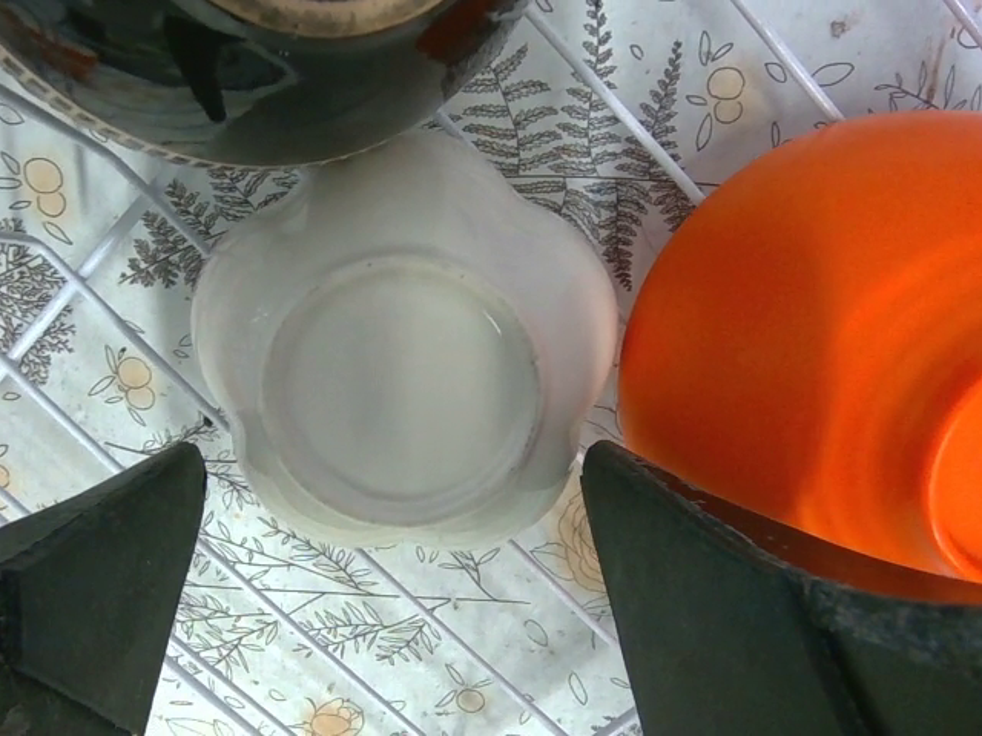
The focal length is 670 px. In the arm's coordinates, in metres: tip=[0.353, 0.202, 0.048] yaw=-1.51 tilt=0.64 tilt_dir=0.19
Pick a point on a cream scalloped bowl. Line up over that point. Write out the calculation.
Cream scalloped bowl: at (407, 391)
Where the gripper would land: (392, 457)
Offset right in the picture ~ 0.004 m
Offset up in the picture ~ 0.021 m
Picture right, in the arm's axes = (cos(yaw), sin(yaw)) = (cos(-1.51), sin(-1.51)) = (0.061, -0.998)
Picture up, in the arm's axes = (-sin(yaw), cos(yaw)) = (0.998, 0.061)
Move = offset right * picture right + offset up * picture up = 0.004 * (0.061, -0.998) + 0.021 * (0.998, 0.061) = (0.021, -0.003) m
Goal = tip + move = (0.353, 0.202) + (0.021, -0.003) = (0.374, 0.199) m
Distance to move = sqrt(0.021**2 + (-0.003)**2) = 0.021 m
Lined up already (within 0.02 m)? 0.021 >= 0.02, so no
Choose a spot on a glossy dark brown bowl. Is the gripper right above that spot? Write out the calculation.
Glossy dark brown bowl: at (247, 78)
Where the gripper would land: (392, 457)
Offset right in the picture ~ -0.014 m
Offset up in the picture ~ 0.070 m
Picture right, in the arm's axes = (cos(yaw), sin(yaw)) = (cos(-1.51), sin(-1.51)) = (0.061, -0.998)
Picture up, in the arm's axes = (-sin(yaw), cos(yaw)) = (0.998, 0.061)
Move = offset right * picture right + offset up * picture up = -0.014 * (0.061, -0.998) + 0.070 * (0.998, 0.061) = (0.069, 0.018) m
Goal = tip + move = (0.353, 0.202) + (0.069, 0.018) = (0.422, 0.220) m
Distance to move = sqrt(0.069**2 + 0.018**2) = 0.071 m
Lined up (within 0.02 m)? 0.071 >= 0.02, so no
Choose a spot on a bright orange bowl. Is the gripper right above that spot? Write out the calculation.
Bright orange bowl: at (844, 307)
Where the gripper would land: (392, 457)
Offset right in the picture ~ 0.079 m
Offset up in the picture ~ 0.037 m
Picture right, in the arm's axes = (cos(yaw), sin(yaw)) = (cos(-1.51), sin(-1.51)) = (0.061, -0.998)
Picture up, in the arm's axes = (-sin(yaw), cos(yaw)) = (0.998, 0.061)
Move = offset right * picture right + offset up * picture up = 0.079 * (0.061, -0.998) + 0.037 * (0.998, 0.061) = (0.042, -0.077) m
Goal = tip + move = (0.353, 0.202) + (0.042, -0.077) = (0.395, 0.125) m
Distance to move = sqrt(0.042**2 + (-0.077)**2) = 0.088 m
Lined up (within 0.02 m)? 0.088 >= 0.02, so no
